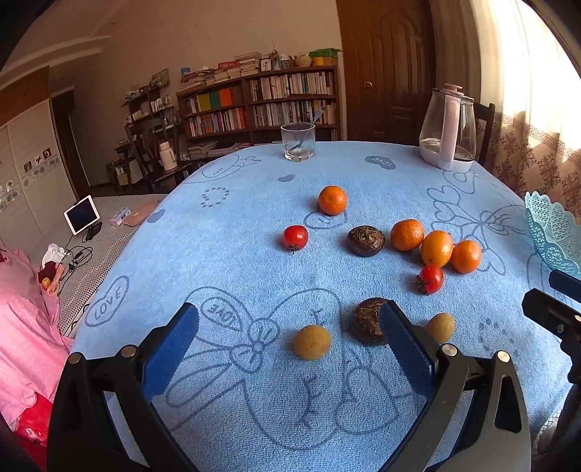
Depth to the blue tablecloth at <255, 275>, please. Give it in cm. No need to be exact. About 23cm.
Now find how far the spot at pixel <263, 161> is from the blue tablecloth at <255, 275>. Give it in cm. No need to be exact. About 33cm.
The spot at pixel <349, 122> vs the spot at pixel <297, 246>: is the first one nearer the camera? Nope.
